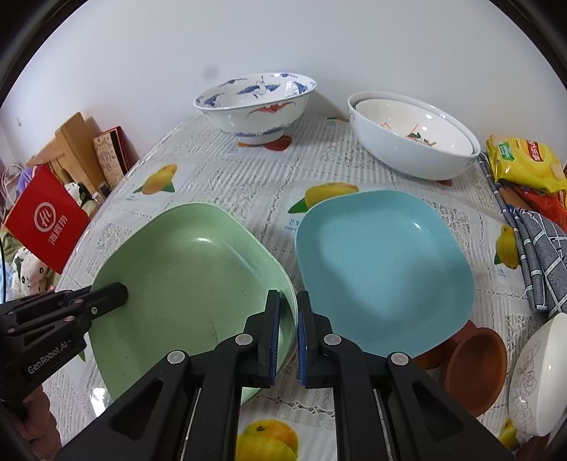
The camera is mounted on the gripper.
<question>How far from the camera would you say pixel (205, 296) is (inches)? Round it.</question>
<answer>6</answer>
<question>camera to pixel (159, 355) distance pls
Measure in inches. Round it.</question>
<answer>5</answer>
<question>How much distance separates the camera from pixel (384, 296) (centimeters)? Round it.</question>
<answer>16</answer>
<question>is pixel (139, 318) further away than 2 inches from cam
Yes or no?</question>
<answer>Yes.</answer>
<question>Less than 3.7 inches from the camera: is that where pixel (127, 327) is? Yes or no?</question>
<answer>No.</answer>
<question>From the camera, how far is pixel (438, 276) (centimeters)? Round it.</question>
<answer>16</answer>
